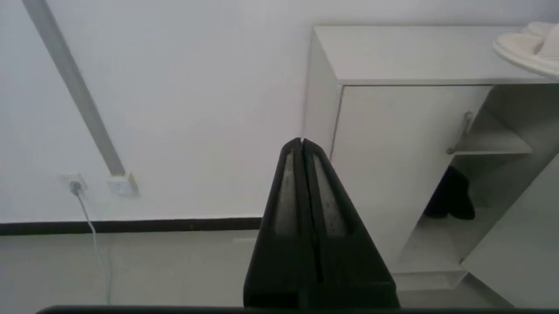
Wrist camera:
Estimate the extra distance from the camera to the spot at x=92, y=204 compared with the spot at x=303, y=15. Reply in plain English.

Approximately 383 millimetres.

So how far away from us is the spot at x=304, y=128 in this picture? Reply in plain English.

That's 788 millimetres.

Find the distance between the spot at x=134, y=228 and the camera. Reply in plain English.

Roughly 1091 millimetres.

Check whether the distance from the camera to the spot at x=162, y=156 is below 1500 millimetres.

Yep.

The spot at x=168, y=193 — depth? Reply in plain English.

Estimated at 983 millimetres.

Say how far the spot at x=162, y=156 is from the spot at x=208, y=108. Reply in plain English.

It's about 233 millimetres.

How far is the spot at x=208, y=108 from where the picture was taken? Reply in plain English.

It's 767 millimetres away.

